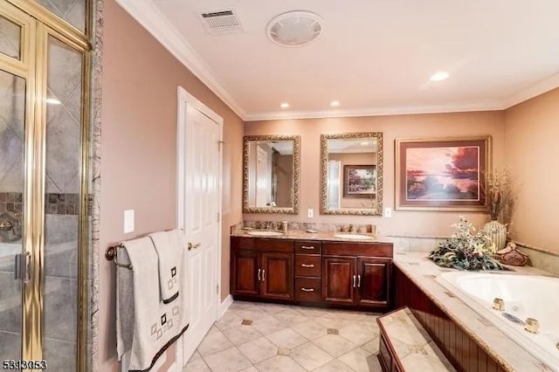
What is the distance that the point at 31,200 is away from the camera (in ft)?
3.71

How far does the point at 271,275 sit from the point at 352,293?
3.09 feet

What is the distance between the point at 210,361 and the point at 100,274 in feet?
4.29

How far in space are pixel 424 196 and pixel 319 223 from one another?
4.43 feet

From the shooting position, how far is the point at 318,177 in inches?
141

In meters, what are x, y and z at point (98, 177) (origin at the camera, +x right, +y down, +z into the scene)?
(-0.87, -0.04, 1.28)

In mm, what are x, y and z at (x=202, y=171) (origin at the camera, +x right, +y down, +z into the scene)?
(-696, -130, 2395)

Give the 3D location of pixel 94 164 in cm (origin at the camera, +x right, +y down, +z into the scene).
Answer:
(-88, -10, 127)

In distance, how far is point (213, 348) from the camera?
230 cm

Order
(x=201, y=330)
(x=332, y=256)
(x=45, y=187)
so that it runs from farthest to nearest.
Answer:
1. (x=332, y=256)
2. (x=201, y=330)
3. (x=45, y=187)

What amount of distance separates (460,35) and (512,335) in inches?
74.0

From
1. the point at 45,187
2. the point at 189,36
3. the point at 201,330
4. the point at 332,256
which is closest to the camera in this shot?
the point at 45,187

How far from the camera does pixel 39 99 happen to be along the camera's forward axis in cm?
115

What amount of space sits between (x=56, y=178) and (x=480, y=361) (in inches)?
89.3

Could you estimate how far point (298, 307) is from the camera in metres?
3.12

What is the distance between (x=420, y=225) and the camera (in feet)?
10.8

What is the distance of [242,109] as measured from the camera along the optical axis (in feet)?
11.5

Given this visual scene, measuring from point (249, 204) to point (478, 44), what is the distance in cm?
285

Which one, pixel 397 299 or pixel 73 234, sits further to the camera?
pixel 397 299

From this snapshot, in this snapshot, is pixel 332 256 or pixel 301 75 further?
pixel 332 256

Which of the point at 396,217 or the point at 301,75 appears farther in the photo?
the point at 396,217

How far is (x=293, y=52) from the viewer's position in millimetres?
2084

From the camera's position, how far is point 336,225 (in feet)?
11.5
